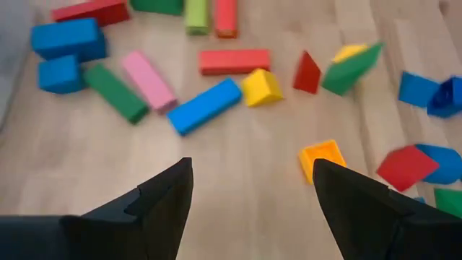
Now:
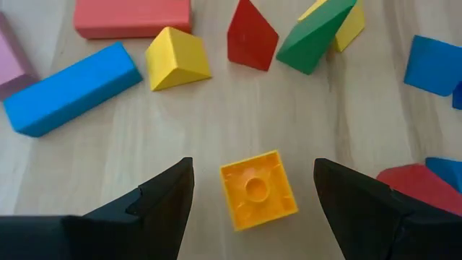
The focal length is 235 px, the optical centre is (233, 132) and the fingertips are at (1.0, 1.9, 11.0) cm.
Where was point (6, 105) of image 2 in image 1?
[169, 116]
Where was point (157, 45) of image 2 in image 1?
[252, 79]
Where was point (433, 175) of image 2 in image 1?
[420, 151]
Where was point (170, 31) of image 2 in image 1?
[262, 71]
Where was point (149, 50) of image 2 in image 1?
[245, 82]
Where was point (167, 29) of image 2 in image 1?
[261, 71]
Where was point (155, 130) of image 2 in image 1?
[253, 131]
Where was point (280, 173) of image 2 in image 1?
[337, 154]
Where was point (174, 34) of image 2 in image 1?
[265, 74]
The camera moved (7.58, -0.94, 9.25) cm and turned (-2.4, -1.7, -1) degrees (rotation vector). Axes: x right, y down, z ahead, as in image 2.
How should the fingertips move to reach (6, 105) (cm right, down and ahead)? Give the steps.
In image 1: (169, 116)
Lens distortion: small
With the camera's turn undone = (169, 116) rotated by (2.4, 1.7, 1) degrees = (177, 105)
Parallax in x = 177 - 6 = 171 px
Pixels from centre = 177 - 233 = -56 px
Depth = (focal length · move right - pixels from centre · move ahead) / parallax = (235 · 7.58 - (-56) · 9.25) / 171 = (1781.3 - (-518)) / 171 = 2299.3 / 171 = 13.4 cm
Right of the camera ≈ -13.1 cm
Down from the camera ≈ -1.6 cm
Offset = (right, down, depth) - fingertips = (-13.1, -1.6, 13.4) - (1.0, 1.9, 11.0) = (-14.1, -3.5, 2.4) cm
Between the fingers? no
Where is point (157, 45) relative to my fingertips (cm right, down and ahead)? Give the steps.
In image 1: (252, 79)
Lens distortion: small
With the camera's turn undone = (252, 79) rotated by (2.4, 1.7, 1) degrees = (260, 69)
Parallax in x = 260 - 157 = 103 px
Pixels from centre = 260 - 233 = 27 px
Depth = (focal length · move right - pixels from centre · move ahead) / parallax = (235 · 7.58 - 27 · 9.25) / 103 = (1781.3 - 249.75) / 103 = 1531.55 / 103 = 14.9 cm
Right of the camera = (x - centre x) · depth / focal length = (157 - 233) · 14.9 / 235 = -4.8 cm
Down from the camera = (y - centre y) · depth / focal length = (45 - 132) · 14.9 / 235 = -5.5 cm
Offset = (right, down, depth) - fingertips = (-4.8, -5.5, 14.9) - (1.0, 1.9, 11.0) = (-5.8, -7.4, 3.9) cm
Between the fingers? no
